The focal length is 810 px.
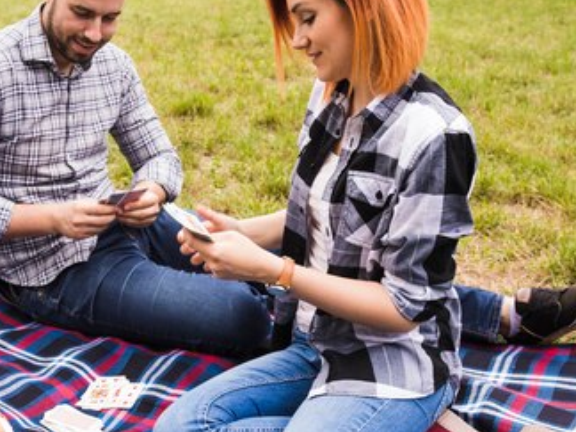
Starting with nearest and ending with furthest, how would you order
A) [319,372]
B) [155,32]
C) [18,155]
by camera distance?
[319,372]
[18,155]
[155,32]

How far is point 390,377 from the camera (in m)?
2.40

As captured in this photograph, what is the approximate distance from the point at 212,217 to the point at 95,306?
83 cm

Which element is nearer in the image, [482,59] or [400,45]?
[400,45]

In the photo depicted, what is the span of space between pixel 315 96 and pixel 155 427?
1.21m

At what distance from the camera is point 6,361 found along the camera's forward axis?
313 centimetres

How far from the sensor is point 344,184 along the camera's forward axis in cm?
242

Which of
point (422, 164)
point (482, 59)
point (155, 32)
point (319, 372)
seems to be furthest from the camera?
point (155, 32)

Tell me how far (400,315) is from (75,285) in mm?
1519

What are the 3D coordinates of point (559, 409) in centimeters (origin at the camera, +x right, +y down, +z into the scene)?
(94, 67, 295)

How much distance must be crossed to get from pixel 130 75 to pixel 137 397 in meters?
1.41

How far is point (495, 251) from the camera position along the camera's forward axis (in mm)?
4214

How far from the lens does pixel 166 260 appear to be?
12.2 ft

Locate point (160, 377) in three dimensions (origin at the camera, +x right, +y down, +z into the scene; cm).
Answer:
(-48, 61, 309)

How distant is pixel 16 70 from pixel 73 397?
49.3 inches

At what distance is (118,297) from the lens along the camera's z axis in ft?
10.5

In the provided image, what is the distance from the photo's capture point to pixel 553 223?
451 centimetres

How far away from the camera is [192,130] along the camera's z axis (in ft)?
19.3

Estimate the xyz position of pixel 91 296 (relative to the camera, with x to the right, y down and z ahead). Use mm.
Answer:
(-788, 321, 3224)

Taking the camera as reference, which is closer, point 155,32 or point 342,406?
point 342,406

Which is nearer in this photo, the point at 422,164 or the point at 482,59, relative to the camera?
the point at 422,164

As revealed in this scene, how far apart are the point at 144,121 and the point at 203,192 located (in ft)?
4.29

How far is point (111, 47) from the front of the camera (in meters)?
3.38
